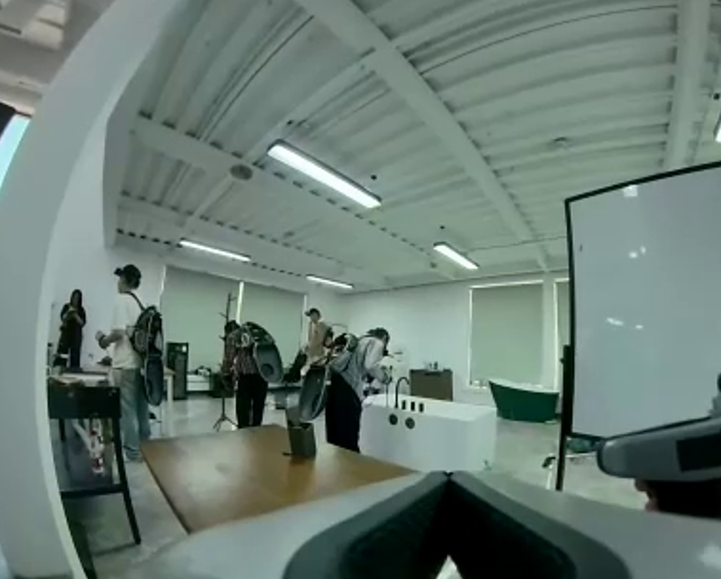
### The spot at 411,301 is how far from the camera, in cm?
509.4 cm

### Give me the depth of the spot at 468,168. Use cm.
226.5 cm

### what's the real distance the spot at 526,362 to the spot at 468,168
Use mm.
3249 mm

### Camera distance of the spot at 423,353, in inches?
189.1 in

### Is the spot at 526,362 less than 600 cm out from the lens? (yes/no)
yes

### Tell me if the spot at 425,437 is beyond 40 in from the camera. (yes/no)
yes

